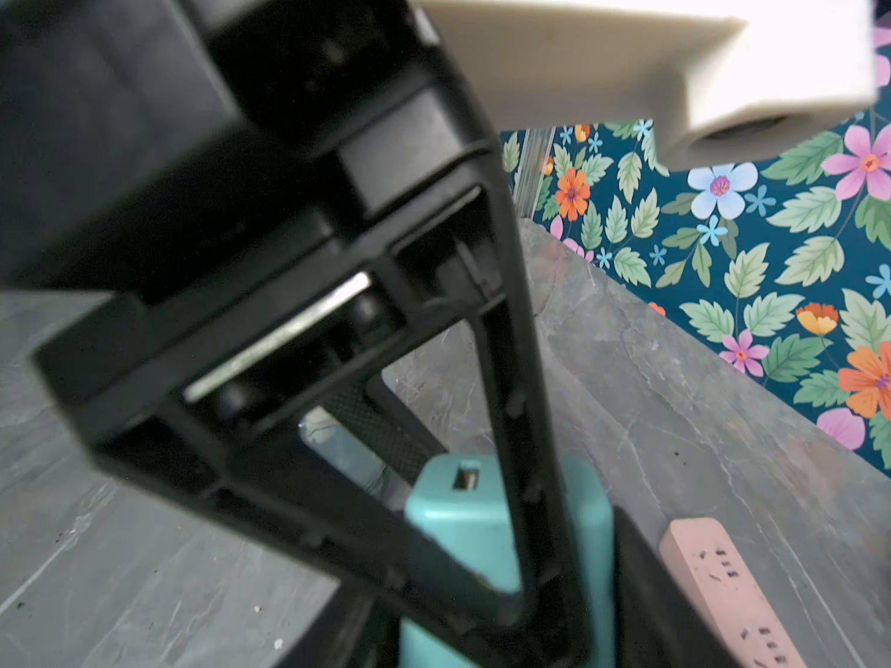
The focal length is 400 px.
Tell me the up/down offset of the long pink power strip relative to the end effector's line of sight in the wrist image.
A. 178 mm up B. 178 mm down
B
To center the gripper on the long pink power strip, go left or right?
A. right B. left
A
Project the fingertip-to-long pink power strip vector onto the approach axis: how long is it?
A. 79 mm B. 112 mm C. 55 mm D. 160 mm
B
